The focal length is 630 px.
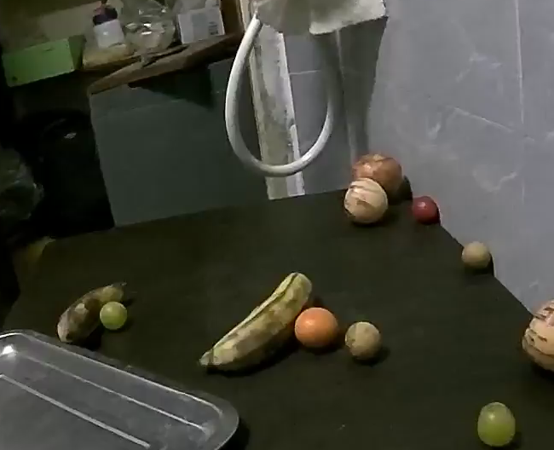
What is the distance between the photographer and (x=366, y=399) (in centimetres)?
42.5

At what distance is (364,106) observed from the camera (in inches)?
38.21

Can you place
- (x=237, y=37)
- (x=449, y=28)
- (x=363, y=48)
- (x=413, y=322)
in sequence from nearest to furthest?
(x=413, y=322) < (x=449, y=28) < (x=363, y=48) < (x=237, y=37)

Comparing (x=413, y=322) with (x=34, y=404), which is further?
(x=413, y=322)

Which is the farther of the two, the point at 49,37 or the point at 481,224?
the point at 49,37

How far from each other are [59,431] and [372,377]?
9.19 inches

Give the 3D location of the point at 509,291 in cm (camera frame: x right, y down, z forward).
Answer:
(20.8, 5.5, 54.6)

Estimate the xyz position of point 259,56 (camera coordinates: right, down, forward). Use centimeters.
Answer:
(-3.0, -29.1, 107.4)

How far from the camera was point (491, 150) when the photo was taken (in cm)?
55.2

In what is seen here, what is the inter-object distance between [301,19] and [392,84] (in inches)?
6.39

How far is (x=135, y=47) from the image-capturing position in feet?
7.489

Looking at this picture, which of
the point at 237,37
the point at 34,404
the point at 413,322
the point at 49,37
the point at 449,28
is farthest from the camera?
the point at 49,37

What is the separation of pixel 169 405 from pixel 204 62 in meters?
1.123

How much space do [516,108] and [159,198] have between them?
44.38 inches

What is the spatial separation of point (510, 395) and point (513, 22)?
0.285 m

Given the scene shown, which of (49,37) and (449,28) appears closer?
(449,28)

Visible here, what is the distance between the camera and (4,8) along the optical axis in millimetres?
2160

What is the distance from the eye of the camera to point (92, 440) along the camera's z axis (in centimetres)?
41.6

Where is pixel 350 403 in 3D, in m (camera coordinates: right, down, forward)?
(0.051, 0.121, 0.424)

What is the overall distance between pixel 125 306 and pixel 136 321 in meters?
0.041

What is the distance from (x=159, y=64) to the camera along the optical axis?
4.546ft

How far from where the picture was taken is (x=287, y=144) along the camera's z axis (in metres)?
1.124

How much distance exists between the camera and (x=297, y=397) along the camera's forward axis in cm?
43.8
